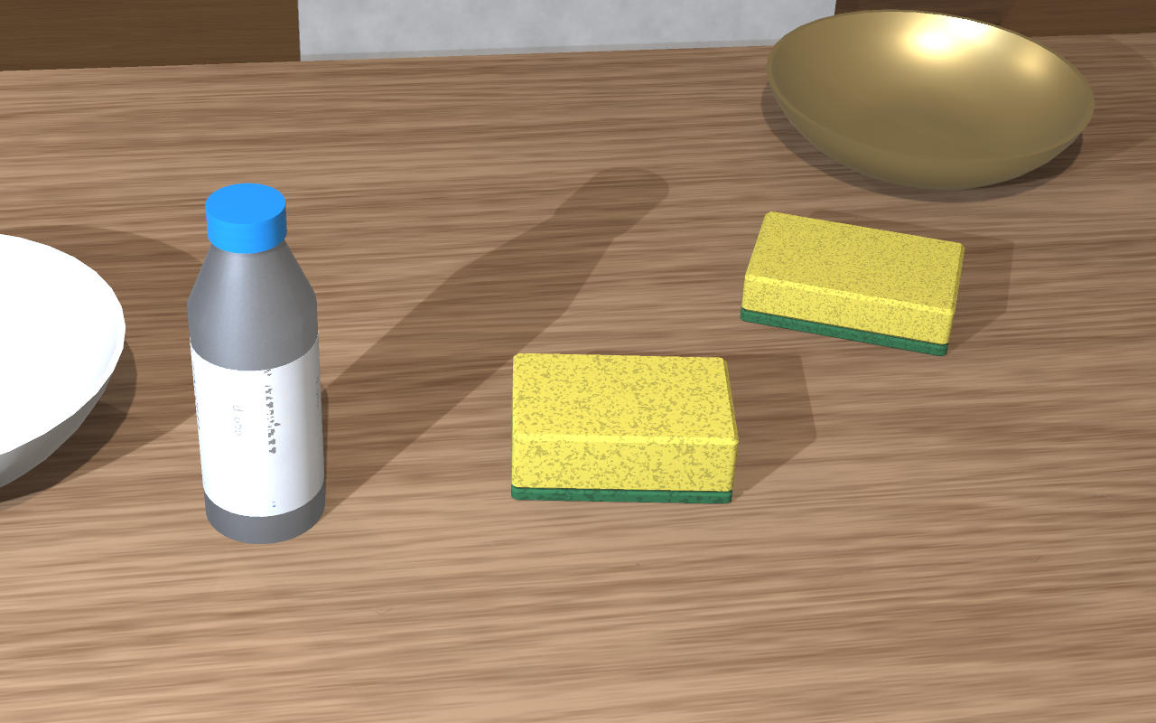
**Distance of the bottle at (256, 372) from the lens? Use inches. Answer in JSON.**
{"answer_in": 28.6}

**Before I go further, how long is the sponge at (853, 283)? Use inches. Answer in JSON.**
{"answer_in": 4.0}

**how far apart the bottle at (256, 372) and the bowl at (927, 97)
Use inches. Answer in JSON.**
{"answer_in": 21.1}

**How wide should I open the fingers to get around the bottle at (256, 372)? Use inches. Answer in JSON.**
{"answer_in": 1.9}

